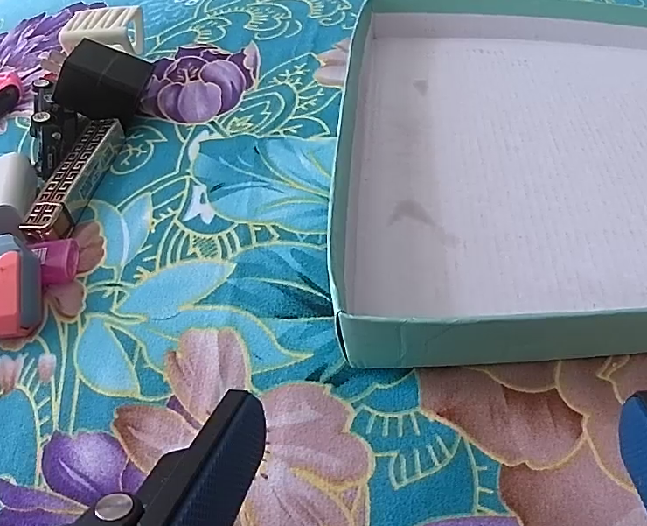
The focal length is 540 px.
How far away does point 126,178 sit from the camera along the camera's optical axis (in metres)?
0.257

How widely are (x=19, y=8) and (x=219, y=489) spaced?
0.567m

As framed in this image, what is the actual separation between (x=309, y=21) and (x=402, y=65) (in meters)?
0.095

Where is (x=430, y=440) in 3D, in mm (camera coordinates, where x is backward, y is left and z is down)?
(-156, -31, 55)

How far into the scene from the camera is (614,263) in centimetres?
18.7

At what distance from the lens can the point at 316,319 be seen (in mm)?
191

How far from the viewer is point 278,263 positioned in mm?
208

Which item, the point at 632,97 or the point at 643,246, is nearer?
the point at 643,246

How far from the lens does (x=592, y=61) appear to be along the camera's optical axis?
0.280 metres

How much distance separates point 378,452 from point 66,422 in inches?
4.37

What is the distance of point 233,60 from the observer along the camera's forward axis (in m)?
0.323

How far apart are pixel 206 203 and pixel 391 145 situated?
89mm

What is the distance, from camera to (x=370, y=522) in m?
0.143

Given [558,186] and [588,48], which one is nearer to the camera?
[558,186]

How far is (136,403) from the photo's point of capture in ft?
0.577

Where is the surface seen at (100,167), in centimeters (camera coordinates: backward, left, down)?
(-26.0, 11.8, -4.8)

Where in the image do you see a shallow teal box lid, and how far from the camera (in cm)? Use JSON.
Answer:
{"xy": [616, 330], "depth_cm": 14.8}

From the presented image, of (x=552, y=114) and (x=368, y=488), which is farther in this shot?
(x=552, y=114)
